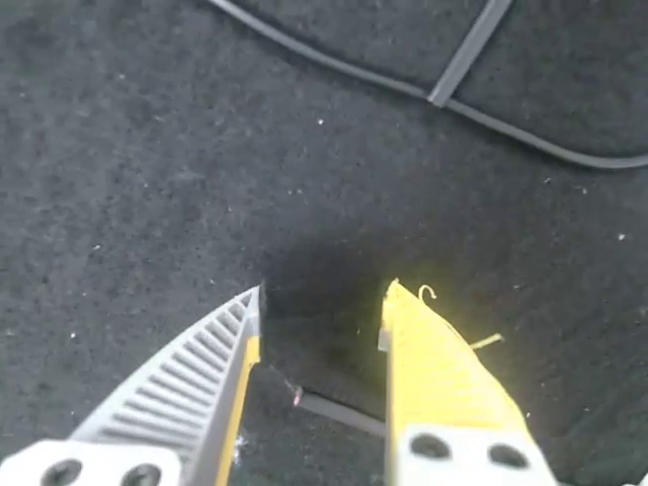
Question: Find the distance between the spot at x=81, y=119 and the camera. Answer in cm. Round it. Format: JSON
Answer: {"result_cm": 11}

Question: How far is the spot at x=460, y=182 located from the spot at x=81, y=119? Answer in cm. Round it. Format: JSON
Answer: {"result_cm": 9}

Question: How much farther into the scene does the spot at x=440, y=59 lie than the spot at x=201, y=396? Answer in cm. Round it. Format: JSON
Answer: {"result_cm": 2}

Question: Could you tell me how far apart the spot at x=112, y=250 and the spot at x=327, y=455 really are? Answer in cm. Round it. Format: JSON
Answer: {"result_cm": 9}

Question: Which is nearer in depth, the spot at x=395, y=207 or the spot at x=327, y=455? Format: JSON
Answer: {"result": "spot at x=395, y=207"}

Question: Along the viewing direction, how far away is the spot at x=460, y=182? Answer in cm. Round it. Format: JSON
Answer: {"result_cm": 12}

